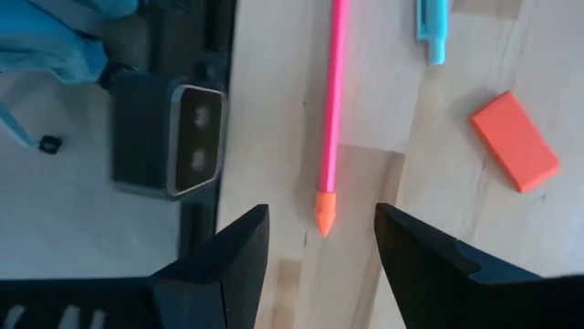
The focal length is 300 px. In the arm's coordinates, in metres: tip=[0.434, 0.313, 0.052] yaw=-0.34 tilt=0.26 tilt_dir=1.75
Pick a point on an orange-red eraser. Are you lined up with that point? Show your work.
Orange-red eraser: at (514, 139)
Spot straight below the gripper: (329, 189)
Error right in the picture ≈ 0.089 m
Error up in the picture ≈ 0.026 m
Picture right, in the arm's axes = (cos(yaw), sin(yaw)) = (cos(-0.34), sin(-0.34)) = (0.943, -0.333)
Picture up, in the arm's axes = (-sin(yaw), cos(yaw)) = (0.333, 0.943)
Move = error right × picture right + error up × picture up = 0.089 × (0.943, -0.333) + 0.026 × (0.333, 0.943) = (0.093, -0.005) m
New position = tip + move = (0.434, 0.313) + (0.093, -0.005) = (0.527, 0.308) m
Length of the move = √(0.093² + (-0.005)²) = 0.093 m
Lined up (within 0.02 m)? 0.093 ≥ 0.02, so no
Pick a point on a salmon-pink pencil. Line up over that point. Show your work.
Salmon-pink pencil: at (331, 100)
Spot straight below the gripper: (329, 189)
Error right in the picture ≈ 0.001 m
Error up in the picture ≈ 0.046 m
Picture right, in the arm's axes = (cos(yaw), sin(yaw)) = (cos(-0.34), sin(-0.34)) = (0.943, -0.333)
Picture up, in the arm's axes = (-sin(yaw), cos(yaw)) = (0.333, 0.943)
Move = error right × picture right + error up × picture up = 0.001 × (0.943, -0.333) + 0.046 × (0.333, 0.943) = (0.016, 0.043) m
New position = tip + move = (0.434, 0.313) + (0.016, 0.043) = (0.450, 0.356) m
Length of the move = √(0.016² + 0.043²) = 0.046 m
Lined up to begin with (within 0.02 m)? 0.046 ≥ 0.02, so no
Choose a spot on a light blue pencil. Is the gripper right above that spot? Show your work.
Light blue pencil: at (431, 27)
Spot straight below the gripper: (329, 189)
Error right in the picture ≈ 0.047 m
Error up in the picture ≈ 0.078 m
Picture right, in the arm's axes = (cos(yaw), sin(yaw)) = (cos(-0.34), sin(-0.34)) = (0.943, -0.333)
Picture up, in the arm's axes = (-sin(yaw), cos(yaw)) = (0.333, 0.943)
Move = error right × picture right + error up × picture up = 0.047 × (0.943, -0.333) + 0.078 × (0.333, 0.943) = (0.070, 0.058) m
New position = tip + move = (0.434, 0.313) + (0.070, 0.058) = (0.504, 0.371) m
Length of the move = √(0.070² + 0.058²) = 0.091 m
Lined up (within 0.02 m)? 0.091 ≥ 0.02, so no
